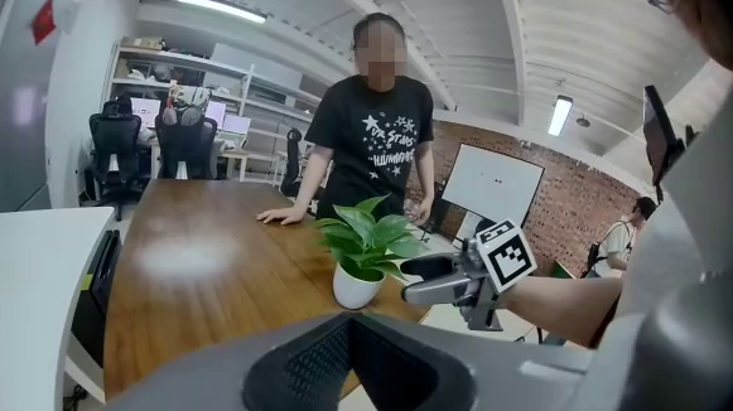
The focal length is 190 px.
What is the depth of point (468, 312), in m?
0.240
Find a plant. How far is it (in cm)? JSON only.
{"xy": [375, 243], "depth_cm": 32.6}
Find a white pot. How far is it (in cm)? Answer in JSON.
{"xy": [352, 293], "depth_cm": 33.8}
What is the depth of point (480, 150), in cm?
221.2
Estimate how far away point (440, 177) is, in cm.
375.0
